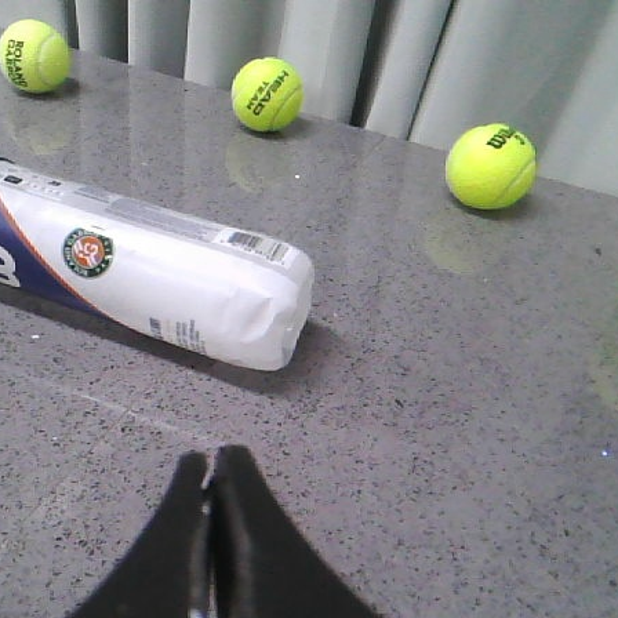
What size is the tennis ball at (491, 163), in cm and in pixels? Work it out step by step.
Physical size ≈ 6.5 cm
Opposite edges: (491, 124), (491, 208)
Apparent size = 208 - 124 = 84 px
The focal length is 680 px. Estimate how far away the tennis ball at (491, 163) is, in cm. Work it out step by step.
Distance from the camera = focal length * physical size / apparent size = 680 * 6.5 / 84 = 52.6 cm
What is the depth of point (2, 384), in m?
0.362
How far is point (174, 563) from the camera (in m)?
0.079
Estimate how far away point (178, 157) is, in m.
0.591
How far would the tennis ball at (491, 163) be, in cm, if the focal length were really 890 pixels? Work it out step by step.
Distance from the camera = focal length * physical size / apparent size = 890 * 6.5 / 84 = 68.9 cm
